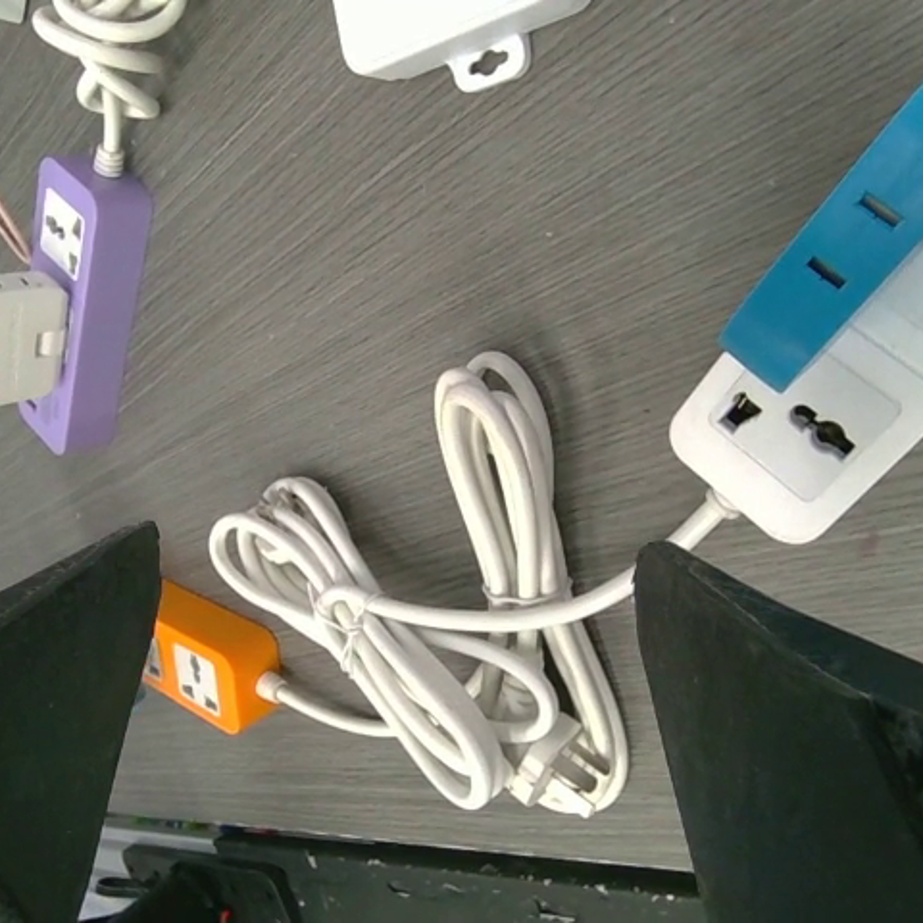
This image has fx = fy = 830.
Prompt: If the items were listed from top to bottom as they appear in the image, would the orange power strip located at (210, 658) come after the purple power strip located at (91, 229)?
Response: Yes

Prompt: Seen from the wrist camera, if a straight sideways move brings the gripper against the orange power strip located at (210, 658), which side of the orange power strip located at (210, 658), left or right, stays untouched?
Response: Left

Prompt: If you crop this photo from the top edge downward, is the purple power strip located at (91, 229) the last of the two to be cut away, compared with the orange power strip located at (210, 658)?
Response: No

